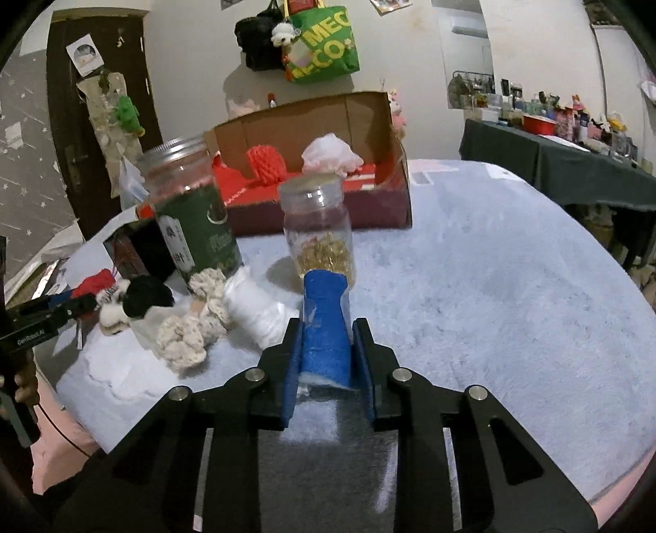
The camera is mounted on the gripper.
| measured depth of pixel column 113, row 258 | 20.8 centimeters |
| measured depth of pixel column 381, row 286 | 17.1 centimeters |
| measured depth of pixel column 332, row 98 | 37.8 centimeters |
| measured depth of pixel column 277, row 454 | 8.8 centimeters |
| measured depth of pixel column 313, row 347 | 10.2 centimeters |
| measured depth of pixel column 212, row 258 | 17.2 centimeters |
